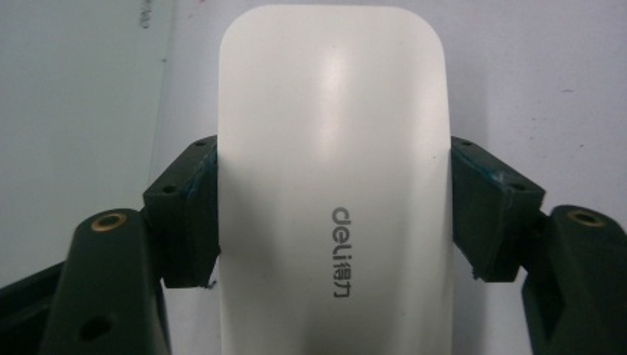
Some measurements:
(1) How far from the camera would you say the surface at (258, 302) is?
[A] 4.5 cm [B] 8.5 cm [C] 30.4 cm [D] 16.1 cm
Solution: [B]
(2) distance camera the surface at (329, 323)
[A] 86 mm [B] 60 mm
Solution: [A]
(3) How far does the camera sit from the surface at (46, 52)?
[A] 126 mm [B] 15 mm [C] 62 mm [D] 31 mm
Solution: [A]
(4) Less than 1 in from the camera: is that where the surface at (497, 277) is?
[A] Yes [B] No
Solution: [B]
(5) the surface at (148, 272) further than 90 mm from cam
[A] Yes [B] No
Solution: [B]
